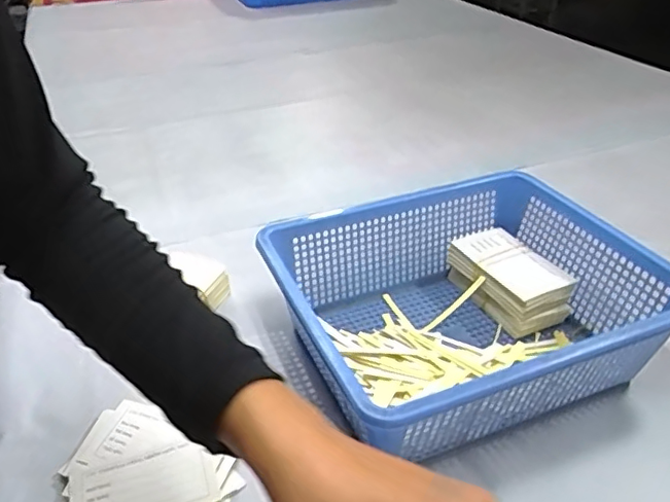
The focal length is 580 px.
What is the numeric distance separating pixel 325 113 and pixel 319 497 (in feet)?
2.780

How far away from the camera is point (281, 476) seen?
23.5cm

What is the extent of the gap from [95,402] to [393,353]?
0.258 meters

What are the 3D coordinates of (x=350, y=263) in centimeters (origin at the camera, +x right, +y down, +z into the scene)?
(1.5, 1.2, 57.5)

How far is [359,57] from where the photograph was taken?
4.268 feet

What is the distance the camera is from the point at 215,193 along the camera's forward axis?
78.5 centimetres

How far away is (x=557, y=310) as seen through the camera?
1.798ft

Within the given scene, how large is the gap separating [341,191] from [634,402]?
1.370 ft

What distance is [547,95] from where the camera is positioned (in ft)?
4.146

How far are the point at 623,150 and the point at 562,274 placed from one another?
43.1 cm

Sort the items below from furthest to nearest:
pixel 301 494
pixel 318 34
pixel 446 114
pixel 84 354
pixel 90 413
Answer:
pixel 318 34 → pixel 446 114 → pixel 84 354 → pixel 90 413 → pixel 301 494

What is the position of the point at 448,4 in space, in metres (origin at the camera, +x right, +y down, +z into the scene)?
(0.328, -0.720, 1.694)

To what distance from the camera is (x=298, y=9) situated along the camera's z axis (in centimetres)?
164.9

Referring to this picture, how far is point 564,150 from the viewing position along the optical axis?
0.923m

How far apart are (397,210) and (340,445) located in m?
0.349

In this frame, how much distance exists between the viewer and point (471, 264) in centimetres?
57.5

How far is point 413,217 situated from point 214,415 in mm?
363

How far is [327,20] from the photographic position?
1.544 meters

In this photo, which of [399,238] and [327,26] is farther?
[327,26]

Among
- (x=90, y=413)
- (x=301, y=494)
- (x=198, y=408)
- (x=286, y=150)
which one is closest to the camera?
(x=301, y=494)

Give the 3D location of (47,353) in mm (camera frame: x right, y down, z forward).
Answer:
(-265, 94, 517)

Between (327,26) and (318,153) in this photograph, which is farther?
(327,26)

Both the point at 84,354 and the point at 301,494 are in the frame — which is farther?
the point at 84,354
